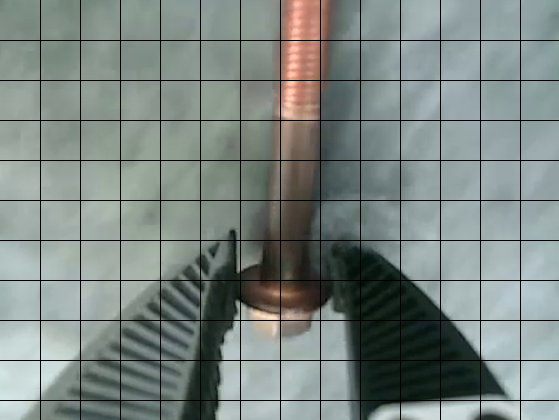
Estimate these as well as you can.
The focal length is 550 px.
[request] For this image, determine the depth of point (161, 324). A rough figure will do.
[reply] 10 cm.
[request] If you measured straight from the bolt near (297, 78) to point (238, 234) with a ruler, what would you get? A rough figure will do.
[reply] 4 cm.
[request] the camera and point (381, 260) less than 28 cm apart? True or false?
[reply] True.
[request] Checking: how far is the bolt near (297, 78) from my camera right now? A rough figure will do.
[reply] 11 cm.
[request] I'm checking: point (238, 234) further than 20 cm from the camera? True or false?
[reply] False.
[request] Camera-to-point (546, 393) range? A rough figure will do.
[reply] 15 cm.
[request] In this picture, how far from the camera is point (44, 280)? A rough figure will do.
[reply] 14 cm.
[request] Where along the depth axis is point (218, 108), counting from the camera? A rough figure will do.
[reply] 12 cm.
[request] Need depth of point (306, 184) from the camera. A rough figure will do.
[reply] 12 cm.
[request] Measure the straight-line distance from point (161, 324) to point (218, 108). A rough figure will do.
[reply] 5 cm.
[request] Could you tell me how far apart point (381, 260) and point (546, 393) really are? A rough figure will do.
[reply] 8 cm.
